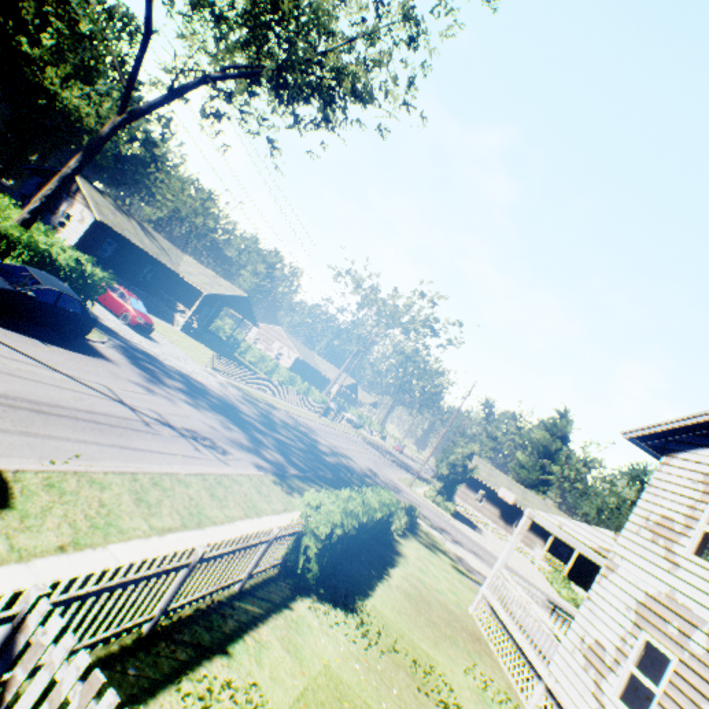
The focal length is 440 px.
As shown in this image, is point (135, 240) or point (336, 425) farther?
point (336, 425)

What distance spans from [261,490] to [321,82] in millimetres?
18665

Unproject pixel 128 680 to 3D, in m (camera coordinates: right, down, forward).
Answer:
(-2.63, 3.77, 5.36)

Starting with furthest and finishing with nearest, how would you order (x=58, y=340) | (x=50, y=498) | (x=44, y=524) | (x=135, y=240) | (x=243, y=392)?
(x=135, y=240) → (x=243, y=392) → (x=58, y=340) → (x=50, y=498) → (x=44, y=524)

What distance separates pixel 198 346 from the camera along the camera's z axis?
39.9 meters

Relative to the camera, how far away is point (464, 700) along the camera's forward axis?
10.3m

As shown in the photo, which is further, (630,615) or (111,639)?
(630,615)

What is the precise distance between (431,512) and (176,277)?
33193 millimetres

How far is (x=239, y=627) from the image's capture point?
7547mm

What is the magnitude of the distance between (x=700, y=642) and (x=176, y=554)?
10.2 metres

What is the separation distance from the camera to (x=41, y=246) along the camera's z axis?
58.3ft

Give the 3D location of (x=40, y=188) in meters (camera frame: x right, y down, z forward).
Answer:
(-27.48, -14.59, 37.43)

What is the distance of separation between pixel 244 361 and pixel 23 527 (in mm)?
51564

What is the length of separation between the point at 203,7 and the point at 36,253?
13027mm

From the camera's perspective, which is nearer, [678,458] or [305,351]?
[678,458]

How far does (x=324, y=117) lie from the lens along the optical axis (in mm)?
25168

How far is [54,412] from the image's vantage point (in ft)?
33.7

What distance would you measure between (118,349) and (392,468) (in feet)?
119

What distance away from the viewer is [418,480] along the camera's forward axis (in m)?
55.6

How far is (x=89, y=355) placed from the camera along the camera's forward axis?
52.7ft

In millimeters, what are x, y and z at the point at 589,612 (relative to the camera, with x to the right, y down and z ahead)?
(6140, 6705, 11988)

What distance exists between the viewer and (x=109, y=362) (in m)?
16.8

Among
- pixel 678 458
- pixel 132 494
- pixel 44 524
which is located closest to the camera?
pixel 44 524
